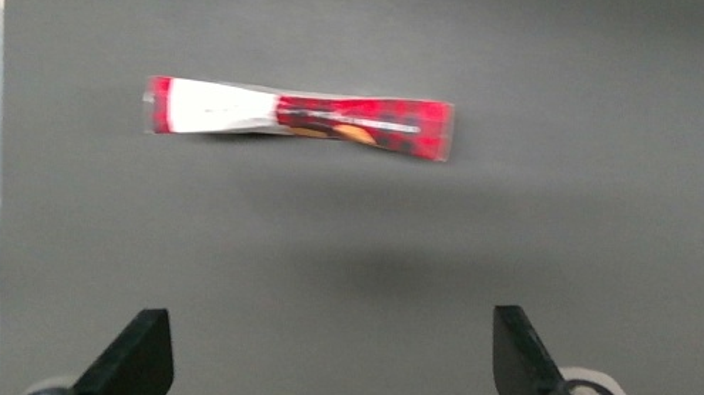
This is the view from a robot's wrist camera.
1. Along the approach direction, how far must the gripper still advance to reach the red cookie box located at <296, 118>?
0.228 metres forward.
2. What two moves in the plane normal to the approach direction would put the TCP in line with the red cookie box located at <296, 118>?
Correction is 0.036 metres to the left and 0.027 metres up.
